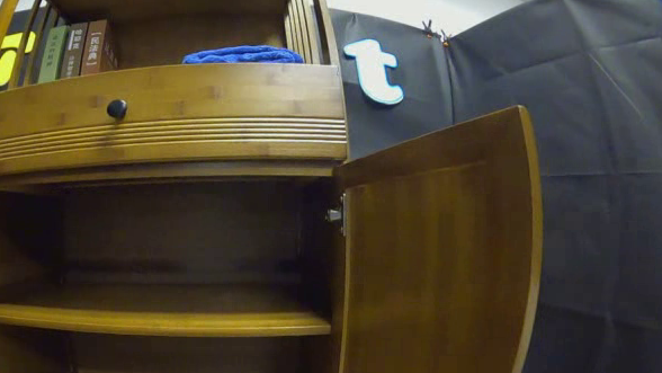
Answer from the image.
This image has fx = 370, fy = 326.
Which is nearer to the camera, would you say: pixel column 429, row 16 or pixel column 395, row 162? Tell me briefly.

It looks like pixel column 395, row 162 is nearer.

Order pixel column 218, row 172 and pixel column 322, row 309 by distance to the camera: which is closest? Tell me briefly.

Should be pixel column 218, row 172.

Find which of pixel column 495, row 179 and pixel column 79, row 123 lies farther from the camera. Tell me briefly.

That would be pixel column 79, row 123.

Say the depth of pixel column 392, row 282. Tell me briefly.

It's 33.7 centimeters away.

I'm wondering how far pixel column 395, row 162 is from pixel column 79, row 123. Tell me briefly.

~37.6 centimeters

